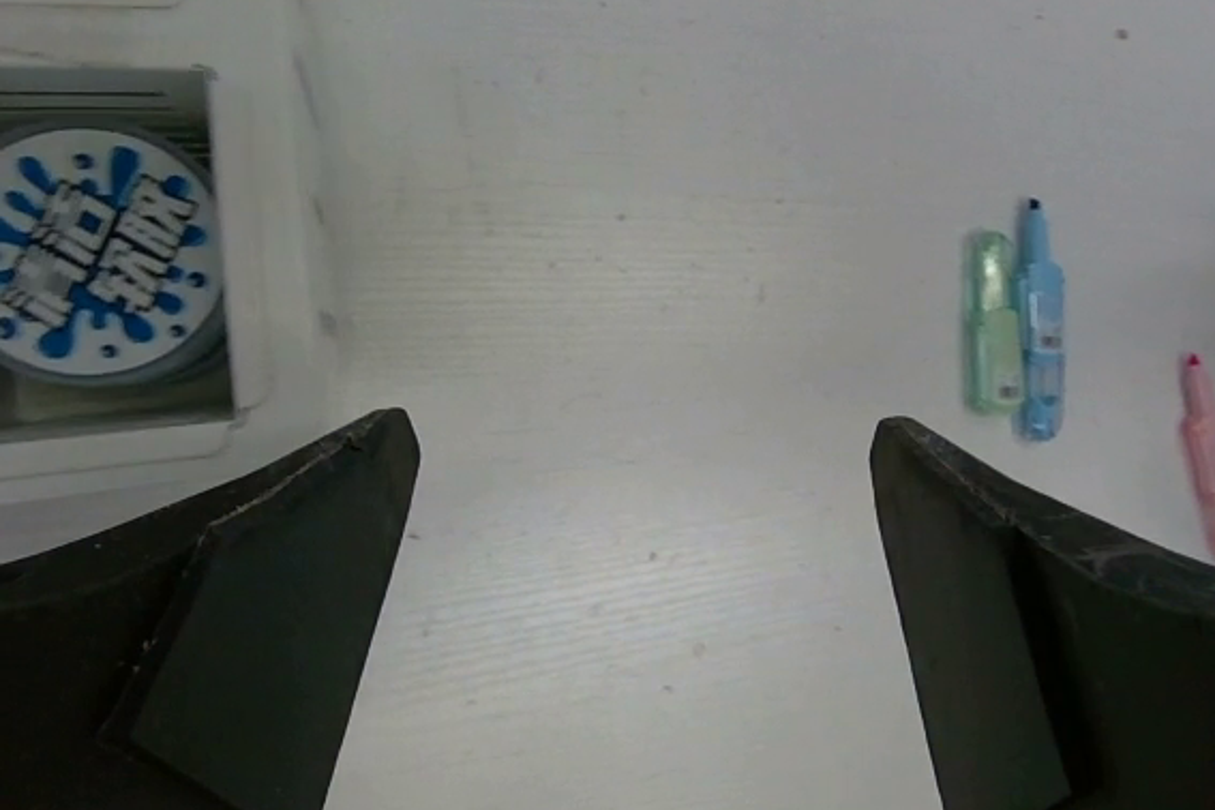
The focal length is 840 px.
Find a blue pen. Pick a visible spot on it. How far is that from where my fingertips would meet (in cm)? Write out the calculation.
Where the fingertips would meet: pixel (639, 434), depth ≈ 14.9 cm
Blue pen: pixel (1040, 288), depth ≈ 39.8 cm
Ahead = object depth - fingertip depth = 39.8 - 14.9 = 24.9 cm
Right of the fingertips ≈ 18.2 cm
Down from the fingertips ≈ -4.1 cm
Total distance = √(ahead² + right² + down²) = √(24.9² + 18.2² + (-4.1)²) = 31.1 cm
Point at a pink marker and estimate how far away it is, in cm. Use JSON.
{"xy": [1207, 429], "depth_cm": 43.7}
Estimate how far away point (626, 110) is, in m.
0.343
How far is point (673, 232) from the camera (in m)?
0.349
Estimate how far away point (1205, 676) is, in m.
0.056
